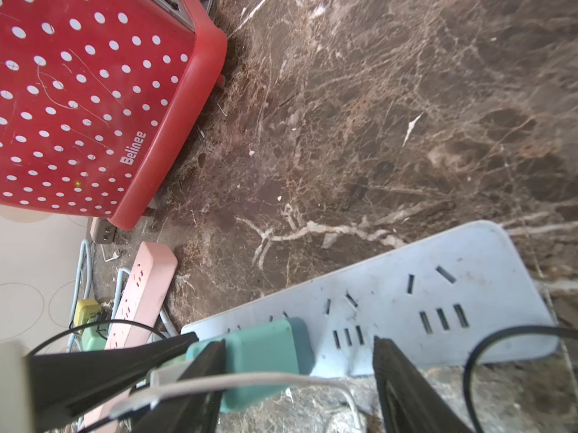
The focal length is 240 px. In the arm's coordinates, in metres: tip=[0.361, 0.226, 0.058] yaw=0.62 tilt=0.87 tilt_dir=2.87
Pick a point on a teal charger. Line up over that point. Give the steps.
Teal charger: at (263, 351)
Where the gripper would land: (355, 326)
Gap right in the picture ~ -0.020 m
Gap up in the picture ~ -0.004 m
Picture right, in the arm's axes = (cos(yaw), sin(yaw)) = (cos(0.62), sin(0.62)) = (0.814, 0.581)
Picture up, in the arm's axes = (-sin(yaw), cos(yaw)) = (-0.581, 0.814)
Move = gap right * picture right + gap up * picture up = -0.020 * (0.814, 0.581) + (-0.004) * (-0.581, 0.814) = (-0.014, -0.015) m
Goal = tip + move = (0.361, 0.226) + (-0.014, -0.015) = (0.347, 0.211) m
Distance to move = sqrt((-0.014)**2 + (-0.015)**2) = 0.021 m
Lined up already (within 0.02 m)? 0.021 >= 0.02, so no
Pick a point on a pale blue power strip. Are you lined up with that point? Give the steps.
Pale blue power strip: at (443, 292)
Where the gripper would land: (355, 326)
Gap right in the picture ~ 0.044 m
Gap up in the picture ~ 0.020 m
Picture right, in the arm's axes = (cos(yaw), sin(yaw)) = (cos(0.62), sin(0.62)) = (0.814, 0.581)
Picture up, in the arm's axes = (-sin(yaw), cos(yaw)) = (-0.581, 0.814)
Move = gap right * picture right + gap up * picture up = 0.044 * (0.814, 0.581) + 0.020 * (-0.581, 0.814) = (0.024, 0.042) m
Goal = tip + move = (0.361, 0.226) + (0.024, 0.042) = (0.385, 0.268) m
Distance to move = sqrt(0.024**2 + 0.042**2) = 0.048 m
Lined up (within 0.02 m)? 0.048 >= 0.02, so no
